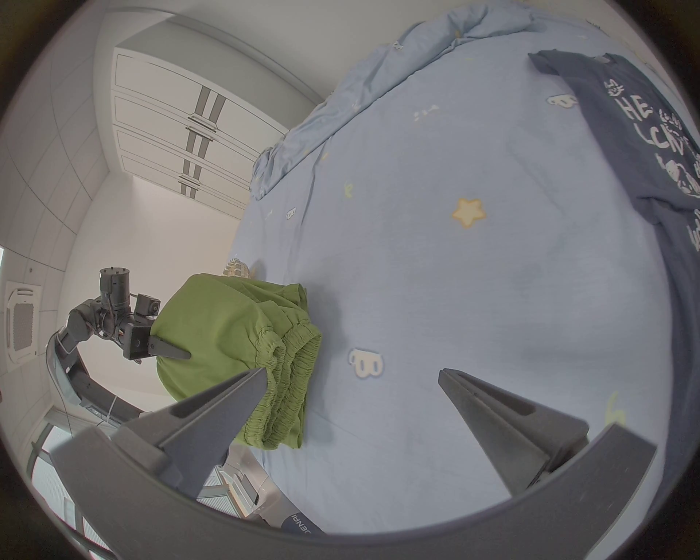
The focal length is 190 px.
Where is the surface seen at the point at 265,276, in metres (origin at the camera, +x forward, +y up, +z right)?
(0.484, 0.009, -0.225)

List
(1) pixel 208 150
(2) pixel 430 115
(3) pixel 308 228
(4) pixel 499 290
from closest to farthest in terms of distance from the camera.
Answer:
(4) pixel 499 290 → (2) pixel 430 115 → (3) pixel 308 228 → (1) pixel 208 150

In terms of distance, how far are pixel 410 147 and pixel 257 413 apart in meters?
0.426

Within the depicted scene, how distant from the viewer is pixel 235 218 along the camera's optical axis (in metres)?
2.122

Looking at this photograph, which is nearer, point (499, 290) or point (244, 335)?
point (499, 290)

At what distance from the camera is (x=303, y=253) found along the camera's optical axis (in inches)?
14.66

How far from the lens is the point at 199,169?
50.31 inches

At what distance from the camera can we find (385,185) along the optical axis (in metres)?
0.266

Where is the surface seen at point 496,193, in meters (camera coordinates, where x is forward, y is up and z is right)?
(0.151, 0.088, 0.150)

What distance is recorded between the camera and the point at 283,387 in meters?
0.219

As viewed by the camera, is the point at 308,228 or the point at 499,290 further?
the point at 308,228

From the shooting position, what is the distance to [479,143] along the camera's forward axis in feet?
0.564

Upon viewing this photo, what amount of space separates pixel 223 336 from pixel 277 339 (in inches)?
3.14

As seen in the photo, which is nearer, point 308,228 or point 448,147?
point 448,147

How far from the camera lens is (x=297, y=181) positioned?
1.841 feet

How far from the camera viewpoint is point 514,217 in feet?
0.441

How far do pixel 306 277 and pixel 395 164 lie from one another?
0.242 meters

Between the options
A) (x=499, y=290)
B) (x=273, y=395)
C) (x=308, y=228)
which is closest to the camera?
(x=499, y=290)

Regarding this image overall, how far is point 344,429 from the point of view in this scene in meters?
0.190

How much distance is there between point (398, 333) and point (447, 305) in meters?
0.057

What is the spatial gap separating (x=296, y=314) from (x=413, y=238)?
6.85 inches

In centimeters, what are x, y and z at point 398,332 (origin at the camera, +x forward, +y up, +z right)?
(18.7, -5.4, 5.2)

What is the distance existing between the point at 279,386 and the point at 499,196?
1.094 feet
